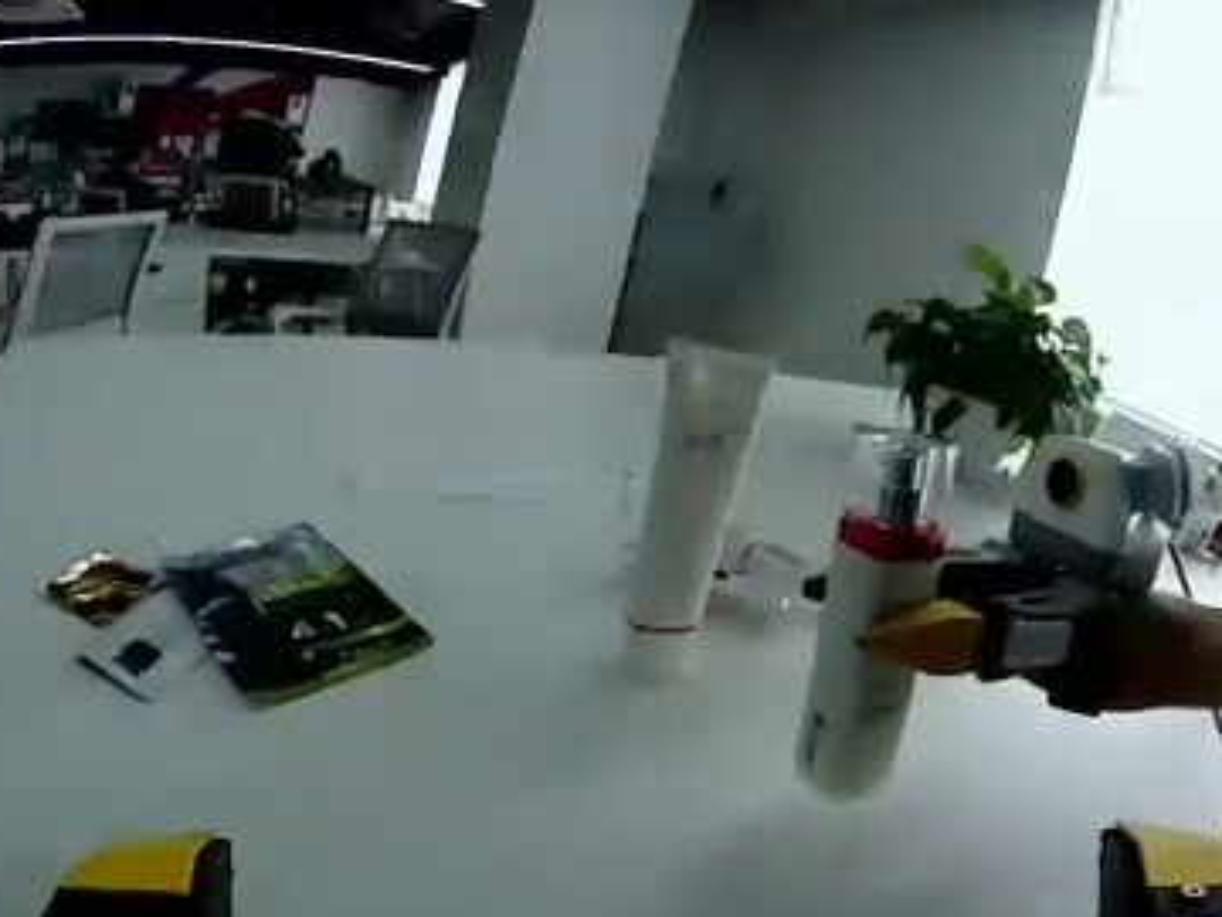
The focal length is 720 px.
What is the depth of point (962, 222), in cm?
249.3
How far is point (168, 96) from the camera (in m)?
3.218
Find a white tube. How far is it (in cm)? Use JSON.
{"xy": [711, 388], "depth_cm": 34.3}
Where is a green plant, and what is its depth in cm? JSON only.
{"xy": [999, 354], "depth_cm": 94.8}
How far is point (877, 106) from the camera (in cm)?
273.8
